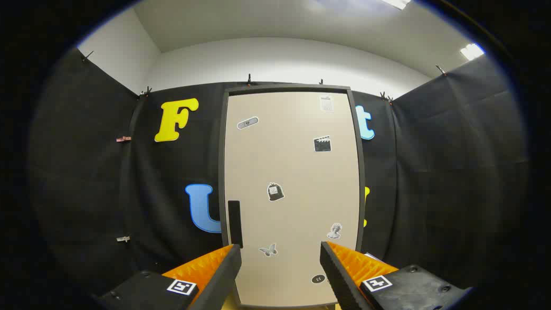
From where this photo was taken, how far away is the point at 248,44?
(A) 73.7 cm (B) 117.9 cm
B
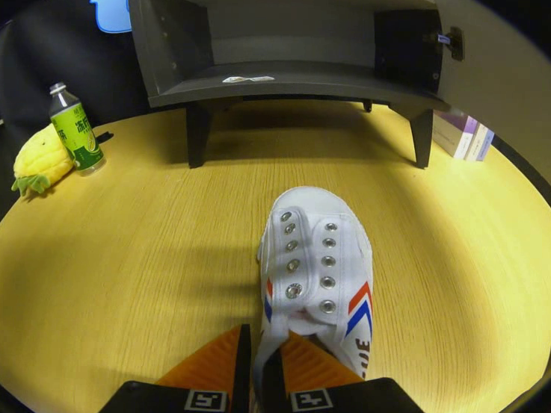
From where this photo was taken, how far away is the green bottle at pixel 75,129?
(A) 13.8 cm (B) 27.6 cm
B
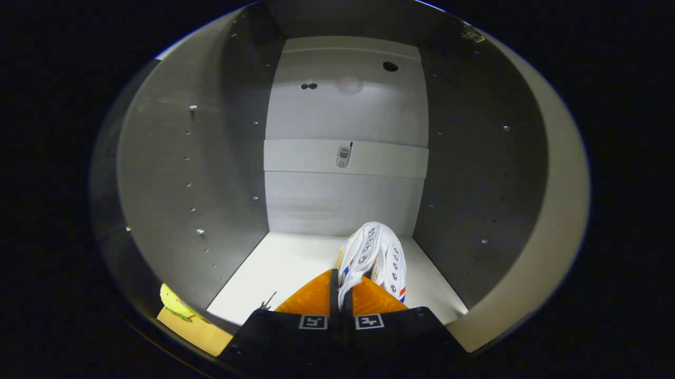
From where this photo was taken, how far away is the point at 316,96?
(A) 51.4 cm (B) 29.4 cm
B
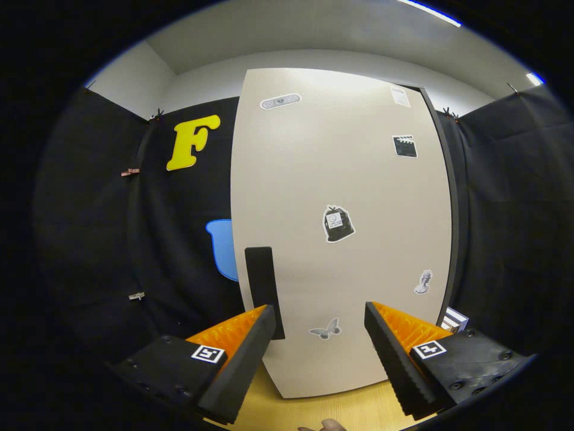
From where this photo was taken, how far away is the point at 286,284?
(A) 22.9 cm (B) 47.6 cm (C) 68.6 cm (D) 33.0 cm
A
